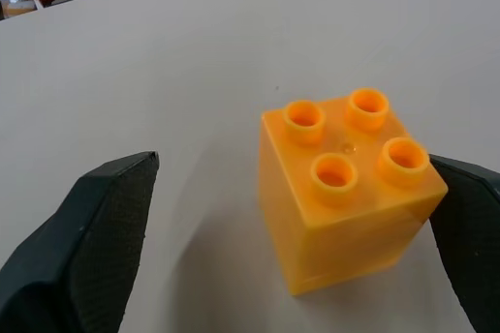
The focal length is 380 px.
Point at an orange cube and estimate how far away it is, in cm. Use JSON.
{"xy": [347, 186], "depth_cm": 7.5}
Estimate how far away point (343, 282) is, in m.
0.098
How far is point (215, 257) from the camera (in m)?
0.101
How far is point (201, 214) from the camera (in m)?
0.110
